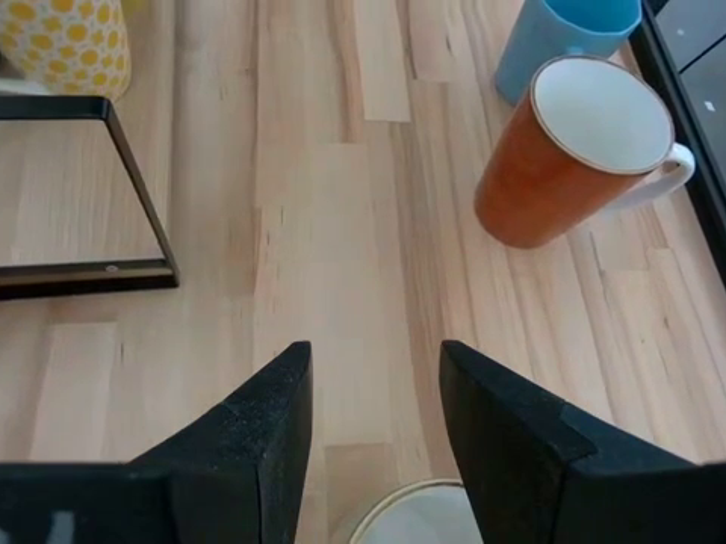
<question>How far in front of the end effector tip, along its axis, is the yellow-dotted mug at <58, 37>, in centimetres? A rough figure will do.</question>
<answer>approximately 21cm</answer>
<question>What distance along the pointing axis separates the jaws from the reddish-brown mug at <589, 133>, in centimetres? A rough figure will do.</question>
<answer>approximately 21cm</answer>
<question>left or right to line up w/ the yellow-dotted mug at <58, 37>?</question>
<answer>left</answer>
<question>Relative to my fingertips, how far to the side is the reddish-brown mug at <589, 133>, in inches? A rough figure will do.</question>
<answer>6in right</answer>
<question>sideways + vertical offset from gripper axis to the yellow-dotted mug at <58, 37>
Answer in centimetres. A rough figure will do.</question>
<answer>17cm left and 8cm up</answer>
